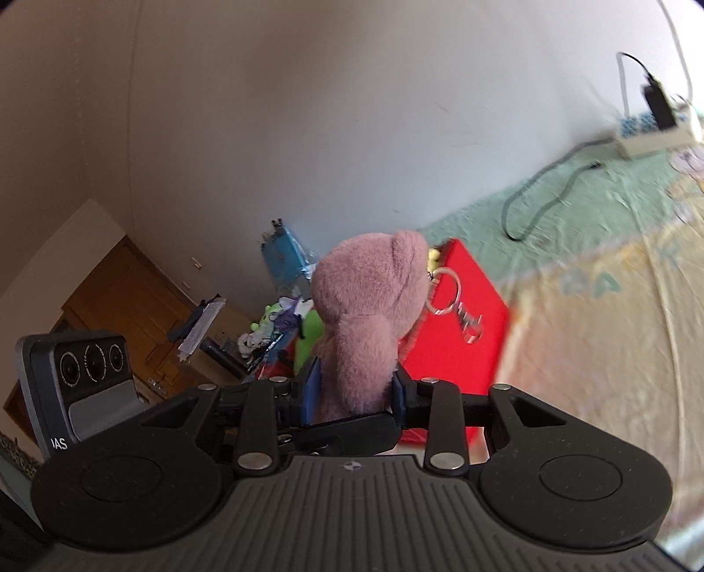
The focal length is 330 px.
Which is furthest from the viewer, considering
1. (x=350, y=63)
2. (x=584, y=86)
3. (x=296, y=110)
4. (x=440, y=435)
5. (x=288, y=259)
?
(x=288, y=259)

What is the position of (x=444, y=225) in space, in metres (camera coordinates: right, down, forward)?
(0.211, -0.140, 0.737)

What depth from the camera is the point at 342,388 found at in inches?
4.61

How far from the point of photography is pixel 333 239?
3.441ft

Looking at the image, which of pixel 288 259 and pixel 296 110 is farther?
pixel 288 259

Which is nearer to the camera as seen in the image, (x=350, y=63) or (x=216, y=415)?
(x=216, y=415)

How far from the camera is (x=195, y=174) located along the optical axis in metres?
1.163

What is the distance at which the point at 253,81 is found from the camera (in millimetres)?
722

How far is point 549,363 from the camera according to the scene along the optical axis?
282 millimetres

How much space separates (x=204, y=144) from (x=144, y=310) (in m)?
1.968

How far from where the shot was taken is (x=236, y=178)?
41.89 inches

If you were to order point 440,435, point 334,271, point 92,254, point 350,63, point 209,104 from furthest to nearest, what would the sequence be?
point 92,254 → point 209,104 → point 350,63 → point 334,271 → point 440,435

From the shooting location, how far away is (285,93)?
2.354ft

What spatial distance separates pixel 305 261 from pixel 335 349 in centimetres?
99.9

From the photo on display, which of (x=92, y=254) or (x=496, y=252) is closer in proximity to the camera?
(x=496, y=252)

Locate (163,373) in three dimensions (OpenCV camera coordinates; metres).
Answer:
(-1.533, 0.709, 2.267)

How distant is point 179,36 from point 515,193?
102.1 cm

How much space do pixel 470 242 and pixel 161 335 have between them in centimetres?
260.5

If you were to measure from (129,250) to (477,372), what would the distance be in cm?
300.4

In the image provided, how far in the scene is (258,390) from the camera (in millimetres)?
86

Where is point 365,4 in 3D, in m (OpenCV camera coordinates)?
(0.024, -0.547, 0.467)

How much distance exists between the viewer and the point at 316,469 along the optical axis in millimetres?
55

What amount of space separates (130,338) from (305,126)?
2.390m
